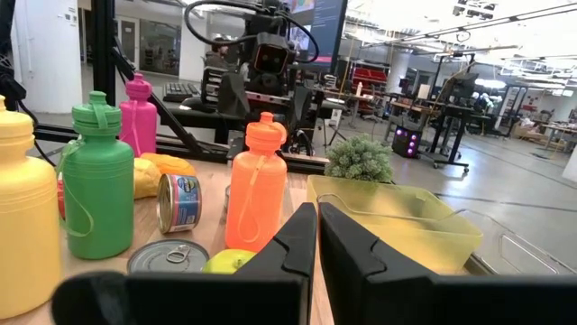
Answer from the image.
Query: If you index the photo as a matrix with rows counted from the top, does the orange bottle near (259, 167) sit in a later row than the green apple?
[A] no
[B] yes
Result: A
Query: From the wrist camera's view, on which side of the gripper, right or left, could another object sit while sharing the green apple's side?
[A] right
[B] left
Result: B
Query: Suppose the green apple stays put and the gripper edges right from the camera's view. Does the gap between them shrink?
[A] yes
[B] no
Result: B
